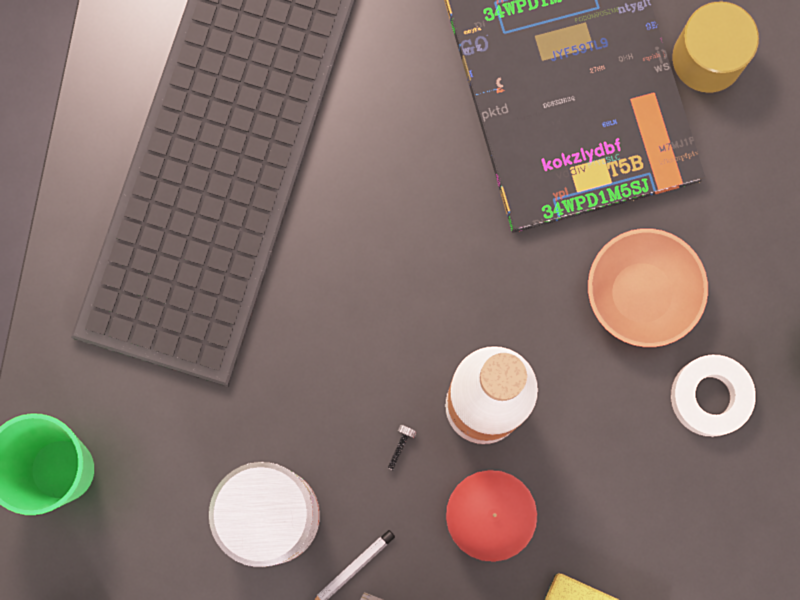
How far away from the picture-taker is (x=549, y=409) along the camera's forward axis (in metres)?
1.203

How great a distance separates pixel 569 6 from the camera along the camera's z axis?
4.059 feet

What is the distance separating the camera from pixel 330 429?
1200 mm

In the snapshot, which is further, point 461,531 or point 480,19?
point 480,19

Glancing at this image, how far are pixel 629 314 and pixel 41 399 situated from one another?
1.548 feet

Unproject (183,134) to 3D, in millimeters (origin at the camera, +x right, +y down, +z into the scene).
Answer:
(-174, -133, 1219)

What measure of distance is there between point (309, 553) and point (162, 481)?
0.129 meters

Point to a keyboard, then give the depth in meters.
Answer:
(212, 182), 1.213 meters

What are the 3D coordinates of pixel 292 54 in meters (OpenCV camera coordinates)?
(-0.087, -0.199, 1.229)

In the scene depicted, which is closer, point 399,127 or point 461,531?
point 461,531

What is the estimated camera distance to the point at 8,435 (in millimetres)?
1118

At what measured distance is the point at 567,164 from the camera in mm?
1217

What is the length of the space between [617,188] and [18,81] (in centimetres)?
110.1

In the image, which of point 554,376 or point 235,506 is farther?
point 554,376

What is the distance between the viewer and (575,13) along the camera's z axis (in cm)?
123.6

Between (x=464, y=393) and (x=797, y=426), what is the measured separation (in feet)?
1.029

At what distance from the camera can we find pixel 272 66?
123.1 cm

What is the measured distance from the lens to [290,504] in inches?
42.59
